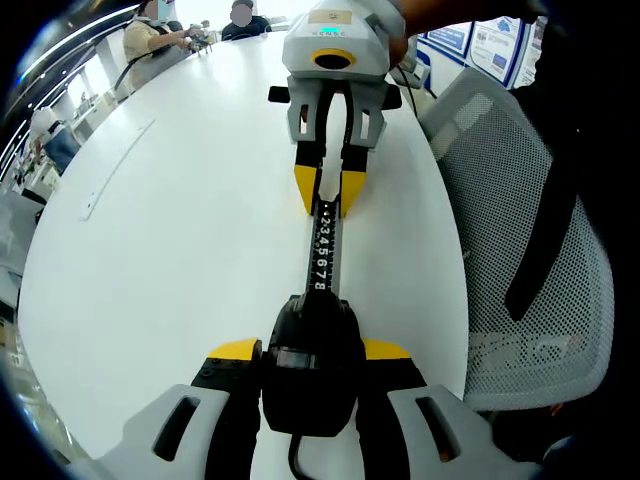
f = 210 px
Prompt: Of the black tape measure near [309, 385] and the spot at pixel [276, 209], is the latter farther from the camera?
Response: yes

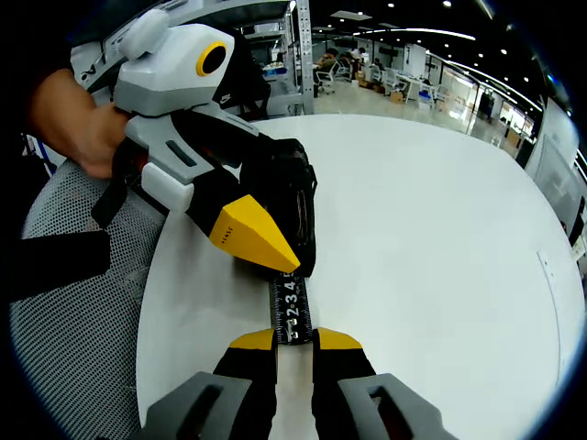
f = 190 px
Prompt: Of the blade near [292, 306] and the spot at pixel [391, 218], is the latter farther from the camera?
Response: yes

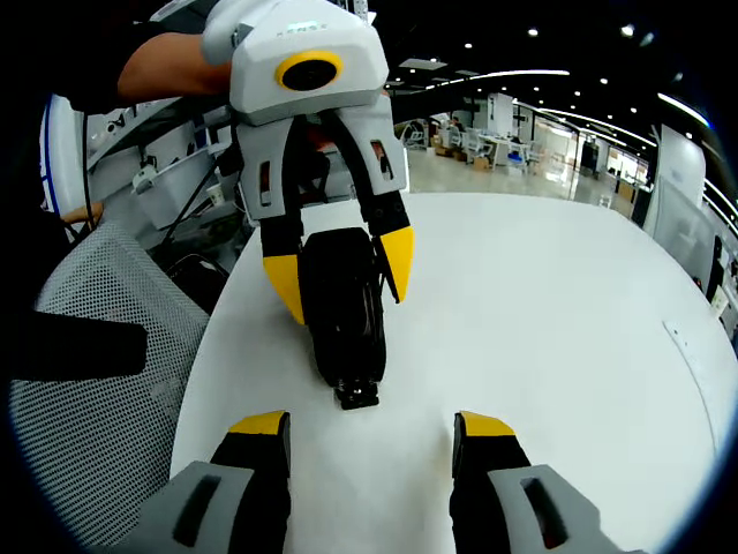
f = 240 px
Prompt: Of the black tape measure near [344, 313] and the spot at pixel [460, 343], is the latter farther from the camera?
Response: yes

